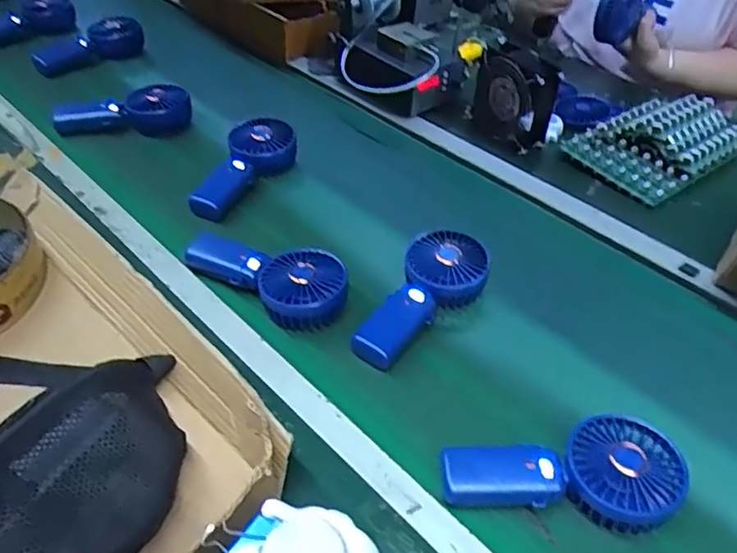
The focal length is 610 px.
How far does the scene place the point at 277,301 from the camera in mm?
600

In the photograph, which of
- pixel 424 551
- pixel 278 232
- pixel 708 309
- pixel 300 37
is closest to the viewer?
pixel 424 551

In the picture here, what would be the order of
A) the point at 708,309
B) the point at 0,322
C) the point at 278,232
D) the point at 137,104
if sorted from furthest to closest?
the point at 137,104 → the point at 278,232 → the point at 708,309 → the point at 0,322

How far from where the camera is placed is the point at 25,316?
0.57 meters

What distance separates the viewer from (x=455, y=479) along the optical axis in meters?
0.47

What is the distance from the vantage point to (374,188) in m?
0.83

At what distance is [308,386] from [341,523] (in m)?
0.24

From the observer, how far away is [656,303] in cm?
67.6

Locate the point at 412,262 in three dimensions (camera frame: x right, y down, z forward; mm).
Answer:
(46, -14, 638)

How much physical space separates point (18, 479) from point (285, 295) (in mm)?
275

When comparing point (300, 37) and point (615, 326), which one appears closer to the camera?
point (615, 326)

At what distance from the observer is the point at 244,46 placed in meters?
1.10

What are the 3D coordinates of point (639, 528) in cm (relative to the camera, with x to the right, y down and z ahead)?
(20.3, 18.9, 45.9)

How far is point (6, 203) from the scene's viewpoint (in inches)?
25.70

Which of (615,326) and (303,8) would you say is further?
(303,8)

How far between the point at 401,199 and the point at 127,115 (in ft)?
1.34

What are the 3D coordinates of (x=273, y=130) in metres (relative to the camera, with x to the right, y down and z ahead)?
(-0.123, -0.189, 0.798)

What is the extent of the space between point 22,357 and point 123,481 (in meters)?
0.17

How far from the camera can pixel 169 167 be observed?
0.87 m

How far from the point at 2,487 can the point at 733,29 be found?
1165 mm

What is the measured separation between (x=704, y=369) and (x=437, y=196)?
378 millimetres

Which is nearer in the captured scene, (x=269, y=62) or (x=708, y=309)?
(x=708, y=309)

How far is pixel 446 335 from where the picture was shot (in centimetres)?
62.1
